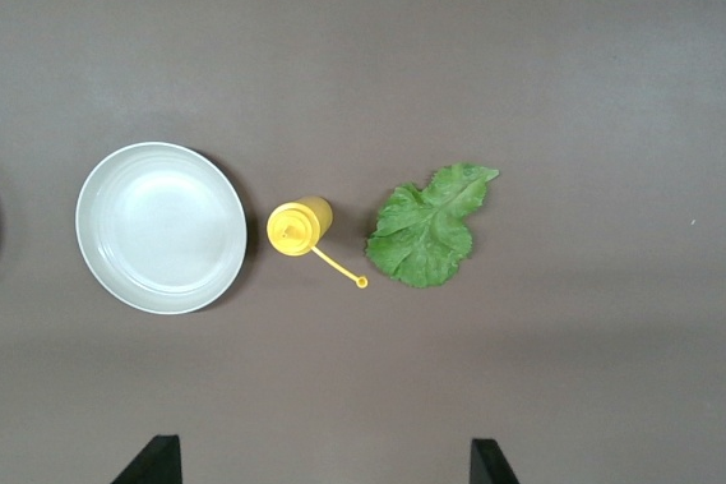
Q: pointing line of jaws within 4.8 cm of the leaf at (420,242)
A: no
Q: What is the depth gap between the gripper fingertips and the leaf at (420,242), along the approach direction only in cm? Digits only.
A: 42.1
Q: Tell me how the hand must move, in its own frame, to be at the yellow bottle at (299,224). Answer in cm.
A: left by 4.3, up by 6.8 and forward by 28.1
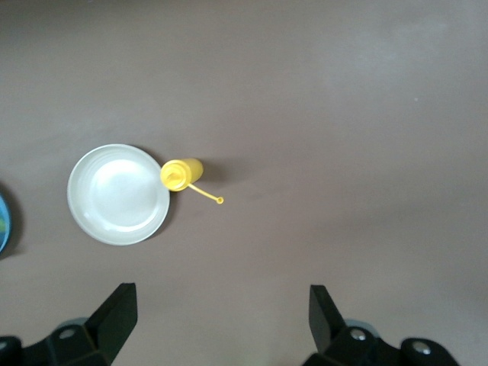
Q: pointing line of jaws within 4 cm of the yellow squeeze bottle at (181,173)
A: no
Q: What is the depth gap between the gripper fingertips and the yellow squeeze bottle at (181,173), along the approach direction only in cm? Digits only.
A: 29.2
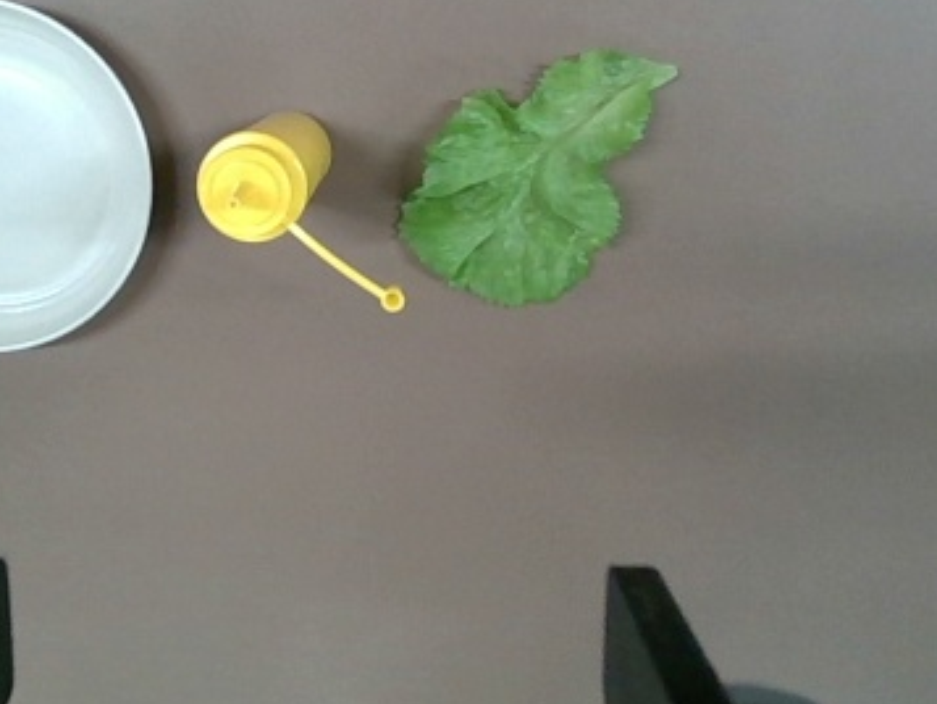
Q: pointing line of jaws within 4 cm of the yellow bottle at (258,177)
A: no
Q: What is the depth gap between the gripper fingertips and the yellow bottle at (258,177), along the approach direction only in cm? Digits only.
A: 27.4
